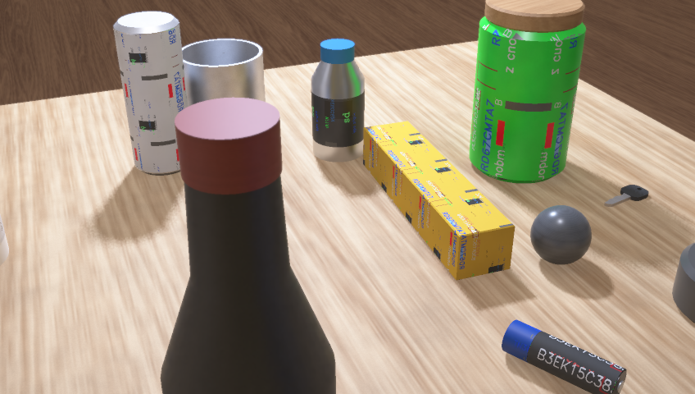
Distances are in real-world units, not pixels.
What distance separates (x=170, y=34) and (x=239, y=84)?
0.267 feet

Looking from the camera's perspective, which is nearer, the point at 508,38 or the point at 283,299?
the point at 283,299

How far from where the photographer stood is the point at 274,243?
9.21 inches

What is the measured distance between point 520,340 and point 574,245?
0.106 meters

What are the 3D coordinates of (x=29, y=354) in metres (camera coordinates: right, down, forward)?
(-0.198, 0.097, 0.482)

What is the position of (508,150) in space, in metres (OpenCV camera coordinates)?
(0.136, -0.039, 0.655)

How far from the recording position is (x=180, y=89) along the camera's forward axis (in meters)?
0.662

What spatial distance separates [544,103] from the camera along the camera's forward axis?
630mm

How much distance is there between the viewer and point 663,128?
2.533 ft

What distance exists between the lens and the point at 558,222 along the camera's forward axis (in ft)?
1.779

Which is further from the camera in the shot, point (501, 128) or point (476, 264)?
point (501, 128)

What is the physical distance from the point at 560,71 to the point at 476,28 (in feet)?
10.685

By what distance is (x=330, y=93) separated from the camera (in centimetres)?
67.8

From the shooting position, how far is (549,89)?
0.625 meters

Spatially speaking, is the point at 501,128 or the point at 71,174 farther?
the point at 71,174

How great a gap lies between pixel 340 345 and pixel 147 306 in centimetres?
13.6

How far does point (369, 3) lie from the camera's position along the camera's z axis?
415.2cm
